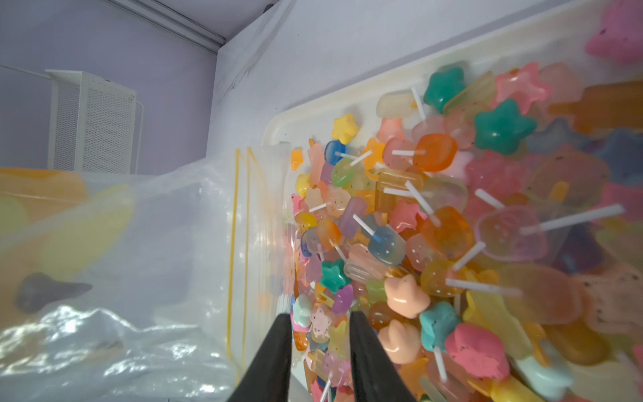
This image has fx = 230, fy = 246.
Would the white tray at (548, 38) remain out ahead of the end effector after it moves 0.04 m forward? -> Yes
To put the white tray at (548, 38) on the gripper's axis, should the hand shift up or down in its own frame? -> It's up.
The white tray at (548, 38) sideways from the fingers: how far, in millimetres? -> Best guess: 106 mm right.
